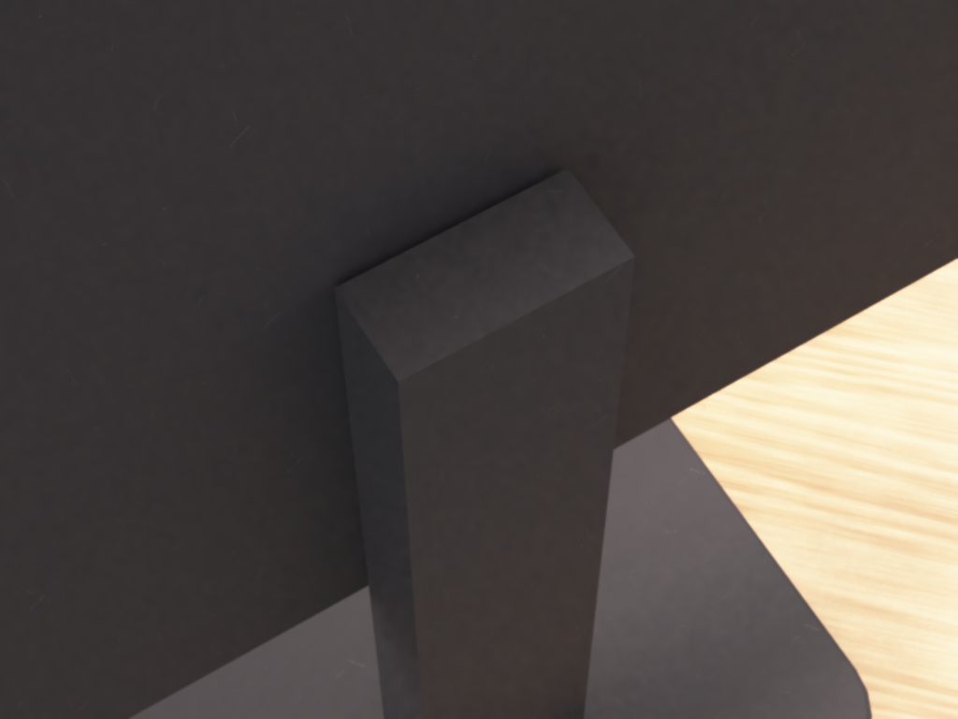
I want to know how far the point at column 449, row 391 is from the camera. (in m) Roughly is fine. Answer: 0.45 meters
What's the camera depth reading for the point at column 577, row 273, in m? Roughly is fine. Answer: 0.44 meters
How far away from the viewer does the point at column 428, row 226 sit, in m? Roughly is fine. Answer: 0.45 meters
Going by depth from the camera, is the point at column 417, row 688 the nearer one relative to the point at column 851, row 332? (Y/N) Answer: Y
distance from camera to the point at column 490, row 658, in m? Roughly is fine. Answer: 0.59 meters
